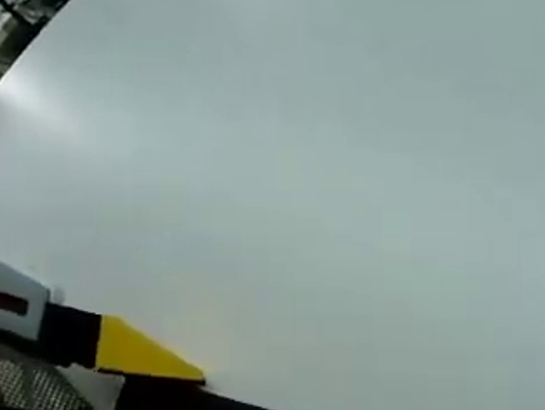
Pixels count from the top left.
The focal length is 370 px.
1. How far into the scene is the point at x=500, y=369, counting from the camera, in metres?
about 0.107 m
2. Quick check: how far is the point at x=391, y=56 from the point at x=141, y=176, in metres?
about 0.174 m
3. How far off is the point at x=108, y=212 from whoever took this picture, in metres?
about 0.222 m
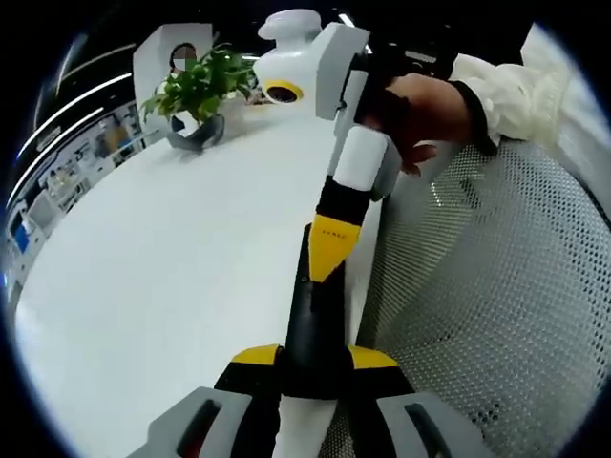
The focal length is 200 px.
4. How far into the scene is the point at x=351, y=310, counting from the camera, in metres?
about 0.143 m
5. Quick check: how far is the point at x=287, y=321 from the point at x=142, y=230, in metres?
about 0.256 m
6. How far off is the point at x=287, y=321 from whoever took this picture, in metres?
about 0.140 m
